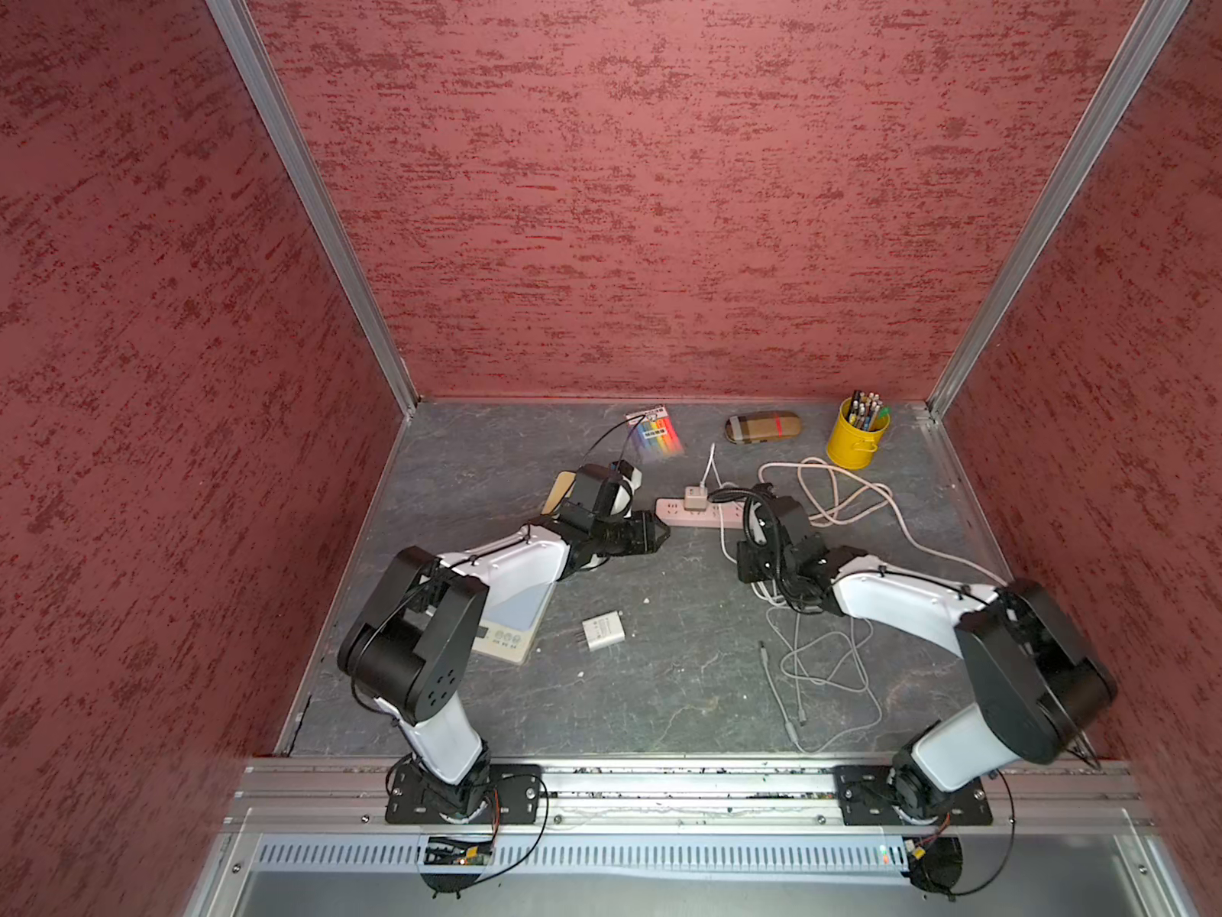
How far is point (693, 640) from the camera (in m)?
0.897
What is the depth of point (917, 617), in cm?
55.3
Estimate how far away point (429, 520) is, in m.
1.040
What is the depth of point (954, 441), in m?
1.232
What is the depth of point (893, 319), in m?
1.096
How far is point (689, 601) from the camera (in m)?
0.937
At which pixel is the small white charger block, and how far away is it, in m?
(604, 630), 0.882 m
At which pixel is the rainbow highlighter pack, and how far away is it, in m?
(657, 439), 1.155 m
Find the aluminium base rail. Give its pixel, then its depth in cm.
(305, 838), 99.6 cm
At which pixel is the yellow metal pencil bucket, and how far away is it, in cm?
(850, 446), 107.0 cm
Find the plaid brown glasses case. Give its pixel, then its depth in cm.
(739, 429), 114.8 cm
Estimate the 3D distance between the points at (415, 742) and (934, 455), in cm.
107.2
